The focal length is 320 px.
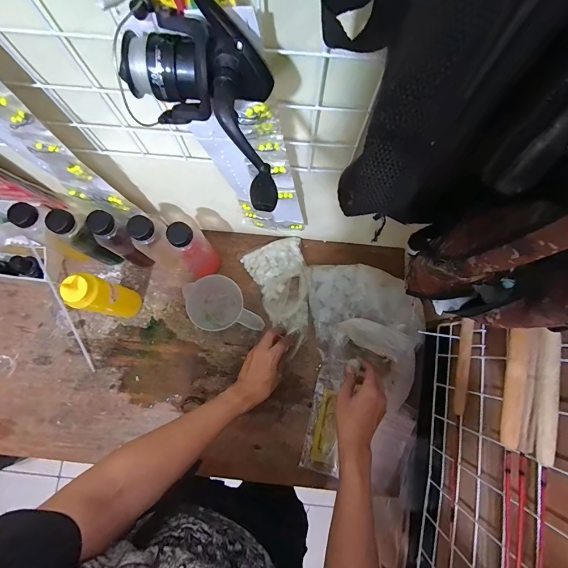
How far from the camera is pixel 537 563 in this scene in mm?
357

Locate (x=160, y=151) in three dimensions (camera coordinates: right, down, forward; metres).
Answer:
(-0.170, -0.182, 0.442)

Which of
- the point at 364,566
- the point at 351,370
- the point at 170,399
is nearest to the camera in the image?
the point at 364,566

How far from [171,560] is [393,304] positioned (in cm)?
51.3

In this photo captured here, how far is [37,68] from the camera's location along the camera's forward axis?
313mm

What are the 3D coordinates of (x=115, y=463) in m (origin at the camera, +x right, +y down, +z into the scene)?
(-0.200, 0.213, 0.382)

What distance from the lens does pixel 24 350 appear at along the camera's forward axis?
26.75 inches

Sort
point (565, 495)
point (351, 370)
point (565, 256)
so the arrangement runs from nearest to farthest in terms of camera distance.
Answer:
point (565, 256) < point (565, 495) < point (351, 370)

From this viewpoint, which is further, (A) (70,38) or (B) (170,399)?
(B) (170,399)

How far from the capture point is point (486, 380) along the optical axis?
1.637ft

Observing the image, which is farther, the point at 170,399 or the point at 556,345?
the point at 170,399

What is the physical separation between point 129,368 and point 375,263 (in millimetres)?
573

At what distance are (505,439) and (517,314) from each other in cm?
15.4

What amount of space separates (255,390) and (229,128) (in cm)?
44.7

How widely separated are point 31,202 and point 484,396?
85.2 centimetres

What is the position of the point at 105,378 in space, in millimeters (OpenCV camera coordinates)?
(-366, 195, 659)

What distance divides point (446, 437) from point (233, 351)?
0.43 metres

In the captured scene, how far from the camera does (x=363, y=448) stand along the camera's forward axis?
1.622 ft

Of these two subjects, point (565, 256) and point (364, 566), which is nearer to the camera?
point (565, 256)

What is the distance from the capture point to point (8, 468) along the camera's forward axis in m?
1.00

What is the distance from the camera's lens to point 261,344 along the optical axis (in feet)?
1.96

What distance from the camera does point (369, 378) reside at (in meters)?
0.54

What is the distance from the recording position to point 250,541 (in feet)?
1.46
